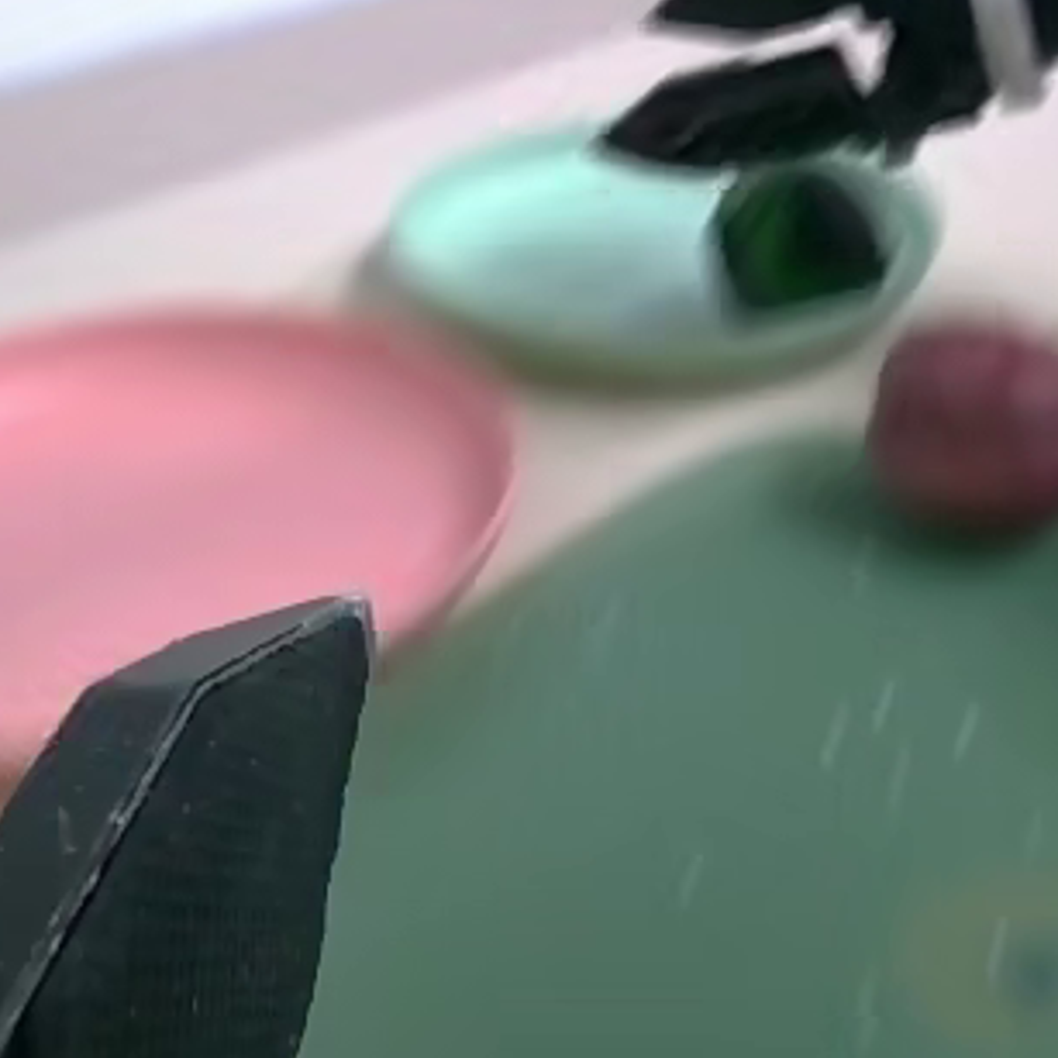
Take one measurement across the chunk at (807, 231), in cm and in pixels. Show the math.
True size ≈ 4.9 cm
Opposite edges: (716, 253), (867, 218)
Size in the image = √((867 − 716)² + (253 − 218)²) = 155 px
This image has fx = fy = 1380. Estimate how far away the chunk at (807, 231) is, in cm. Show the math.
Distance = focal length × true size / size in the image = 1380 × 4.9 / 155 = 43.6 cm
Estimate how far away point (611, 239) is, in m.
0.50
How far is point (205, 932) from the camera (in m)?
0.07
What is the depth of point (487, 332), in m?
0.42
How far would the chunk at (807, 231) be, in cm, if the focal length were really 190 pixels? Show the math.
Distance = focal length × true size / size in the image = 190 × 4.9 / 155 = 6.0 cm
